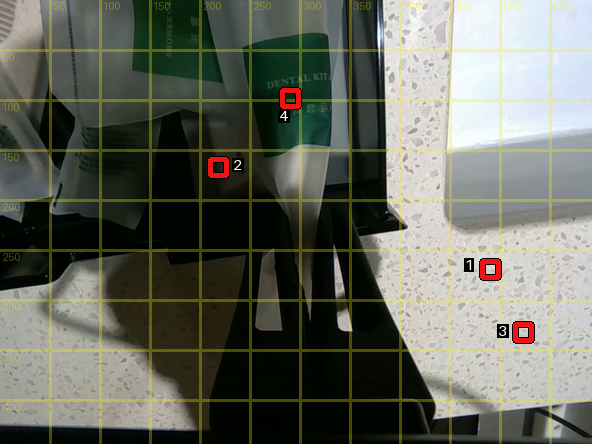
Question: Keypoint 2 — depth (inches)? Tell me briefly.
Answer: I'd say 6.4 inches.

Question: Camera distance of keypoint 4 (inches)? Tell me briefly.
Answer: 4.1 inches from the camera.

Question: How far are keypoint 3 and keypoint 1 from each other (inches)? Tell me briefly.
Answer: roughly 1.9 inches

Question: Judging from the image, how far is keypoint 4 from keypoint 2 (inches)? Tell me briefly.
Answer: I'd say 2.6 inches.

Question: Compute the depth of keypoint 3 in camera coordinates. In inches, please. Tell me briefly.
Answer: Maybe 9.3 inches.

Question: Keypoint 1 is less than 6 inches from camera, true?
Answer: no

